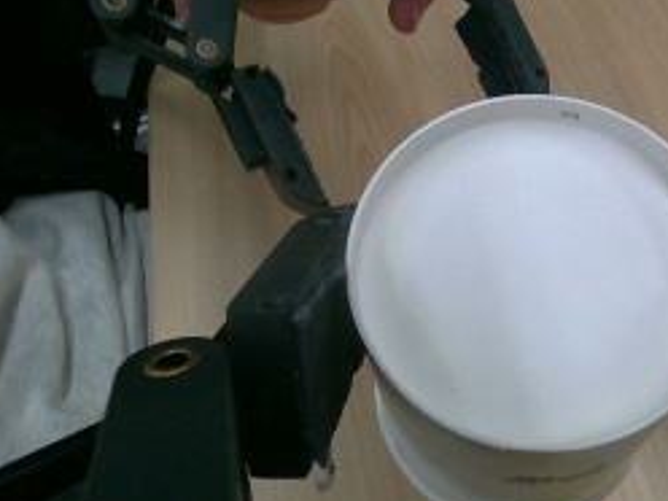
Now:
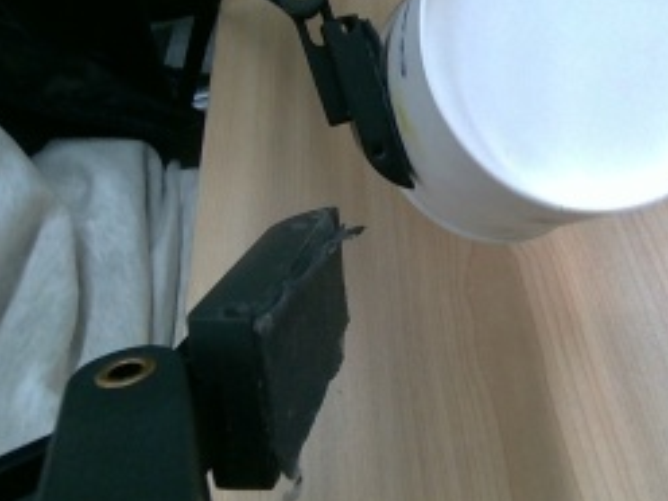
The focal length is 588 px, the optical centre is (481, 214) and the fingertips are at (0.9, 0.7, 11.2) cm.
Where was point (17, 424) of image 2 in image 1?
[30, 437]
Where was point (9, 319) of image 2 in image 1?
[9, 357]
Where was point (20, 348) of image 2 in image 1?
[23, 379]
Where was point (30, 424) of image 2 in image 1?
[41, 436]
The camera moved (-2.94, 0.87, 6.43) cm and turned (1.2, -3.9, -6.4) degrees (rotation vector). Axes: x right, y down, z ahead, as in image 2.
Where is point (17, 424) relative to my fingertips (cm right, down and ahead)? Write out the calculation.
Match in image 1: (30, 437)
Lens distortion: small
Corrected for the turn = (30, 437) rotated by (-1.2, 3.9, 6.4) degrees = (66, 392)
Shift in x = 66 - 17 = 49 px
Pixels from centre = 66 - 481 = -415 px
Depth = (focal length * move right - pixels from centre * move ahead) / shift = (588 * (-2.94) - (-415) * 6.43) / 49 = (-1728.72 - (-2668.45)) / 49 = 939.73 / 49 = 19.2 cm
Right of the camera ≈ -15.3 cm
Down from the camera ≈ 6.9 cm
Offset = (right, down, depth) - fingertips = (-15.3, 6.9, 19.2) - (0.9, 0.7, 11.2) = (-16.2, 6.2, 8.0) cm
Between the fingers? no
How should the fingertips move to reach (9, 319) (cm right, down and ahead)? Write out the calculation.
Match in image 1: (9, 357)
Lens distortion: small
Corrected for the turn = (9, 357) rotated by (-1.2, 3.9, 6.4) degrees = (57, 314)
Shift in x = 57 - 9 = 48 px
Pixels from centre = 57 - 481 = -424 px
Depth = (focal length * move right - pixels from centre * move ahead) / shift = (588 * (-2.94) - (-424) * 6.43) / 48 = (-1728.72 - (-2726.32)) / 48 = 997.6 / 48 = 20.8 cm
Right of the camera ≈ -16.9 cm
Down from the camera ≈ 3.7 cm
Offset = (right, down, depth) - fingertips = (-16.9, 3.7, 20.8) - (0.9, 0.7, 11.2) = (-17.8, 3.0, 9.6) cm
Between the fingers? no
